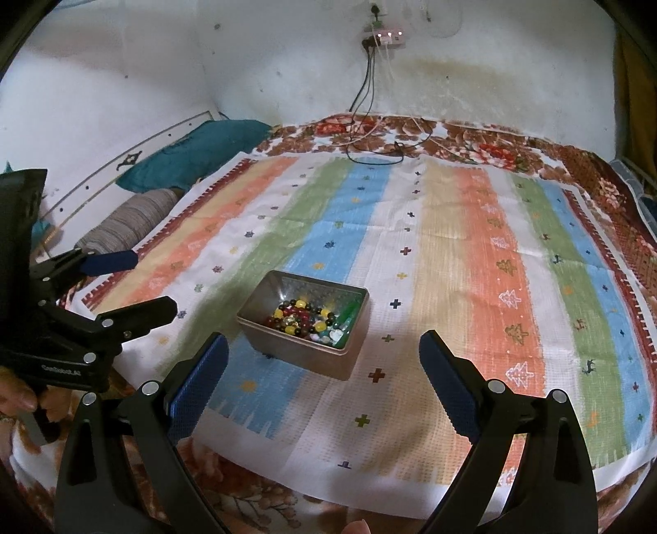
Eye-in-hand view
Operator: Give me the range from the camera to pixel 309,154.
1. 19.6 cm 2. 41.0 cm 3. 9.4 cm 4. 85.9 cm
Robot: 4
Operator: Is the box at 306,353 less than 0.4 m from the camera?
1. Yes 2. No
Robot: 1
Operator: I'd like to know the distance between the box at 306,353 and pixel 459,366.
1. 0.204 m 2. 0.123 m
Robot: 1
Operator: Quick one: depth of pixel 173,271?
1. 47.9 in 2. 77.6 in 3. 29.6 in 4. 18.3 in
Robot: 4
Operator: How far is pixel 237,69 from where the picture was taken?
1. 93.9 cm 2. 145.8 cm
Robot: 1
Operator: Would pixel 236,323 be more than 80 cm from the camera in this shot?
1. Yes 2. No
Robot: 2
